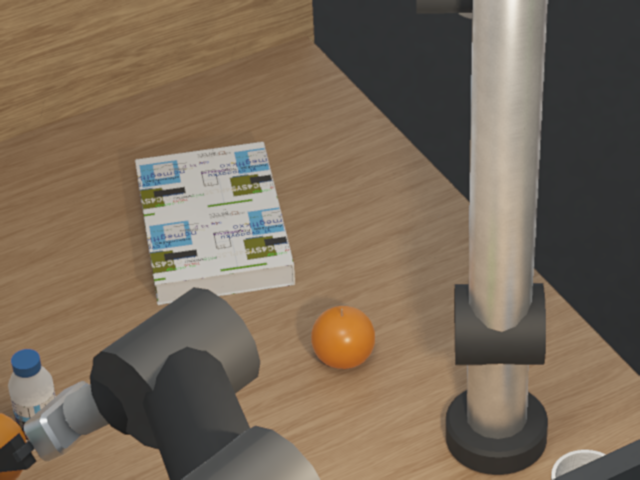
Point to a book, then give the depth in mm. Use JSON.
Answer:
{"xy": [214, 222], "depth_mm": 2239}

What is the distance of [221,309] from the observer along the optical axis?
5.533 ft

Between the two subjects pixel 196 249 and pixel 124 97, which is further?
pixel 124 97

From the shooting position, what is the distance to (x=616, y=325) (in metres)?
3.293

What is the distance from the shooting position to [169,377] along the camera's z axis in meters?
1.623

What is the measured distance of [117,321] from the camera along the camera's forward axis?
2.163m

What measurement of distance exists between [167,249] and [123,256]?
2.80 inches

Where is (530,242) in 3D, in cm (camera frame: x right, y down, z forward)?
(19.9, 0.2, 177.6)

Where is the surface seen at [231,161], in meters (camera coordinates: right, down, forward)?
(-0.110, -0.097, 2.326)

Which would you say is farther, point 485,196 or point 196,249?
point 196,249

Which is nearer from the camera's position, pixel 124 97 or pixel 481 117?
pixel 481 117

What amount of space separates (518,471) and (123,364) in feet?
1.666

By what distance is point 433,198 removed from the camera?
2.305 meters

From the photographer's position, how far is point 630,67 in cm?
386.8

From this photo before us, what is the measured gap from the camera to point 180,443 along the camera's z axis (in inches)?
60.85

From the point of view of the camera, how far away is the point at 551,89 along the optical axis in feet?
12.543

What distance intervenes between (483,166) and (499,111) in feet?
0.242

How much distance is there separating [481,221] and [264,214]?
1.775 ft
